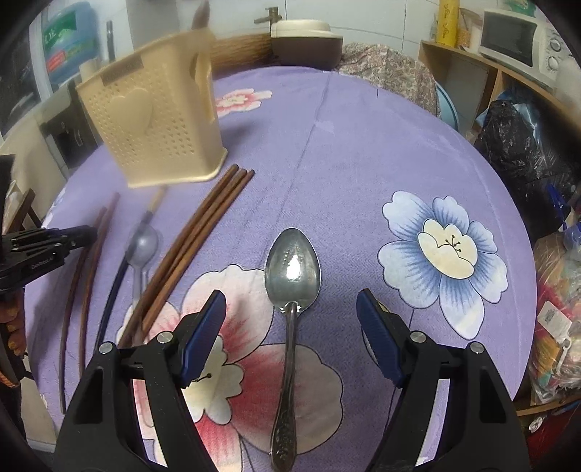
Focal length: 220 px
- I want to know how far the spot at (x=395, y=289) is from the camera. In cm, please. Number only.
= 14.2
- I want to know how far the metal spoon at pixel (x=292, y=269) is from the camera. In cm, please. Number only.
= 13.8
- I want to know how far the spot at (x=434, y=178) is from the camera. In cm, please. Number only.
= 21.4
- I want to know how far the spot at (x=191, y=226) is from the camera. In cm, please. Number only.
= 17.8
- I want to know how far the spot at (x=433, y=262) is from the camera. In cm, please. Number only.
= 15.2
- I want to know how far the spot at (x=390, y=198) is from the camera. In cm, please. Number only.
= 19.6
